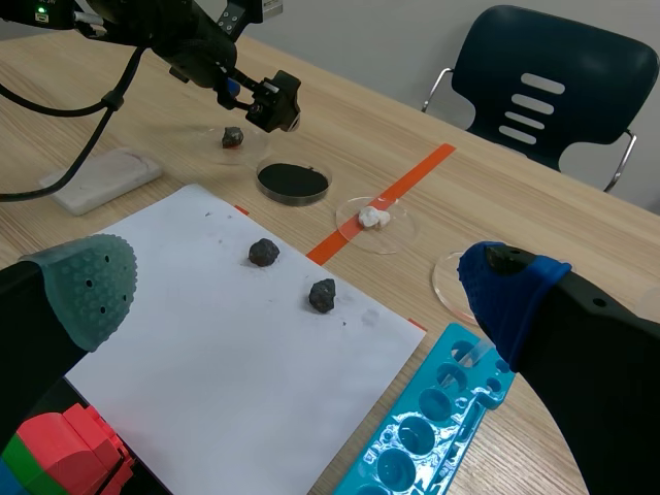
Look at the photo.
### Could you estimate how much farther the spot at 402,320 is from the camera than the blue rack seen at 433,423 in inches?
About 5.2 in.

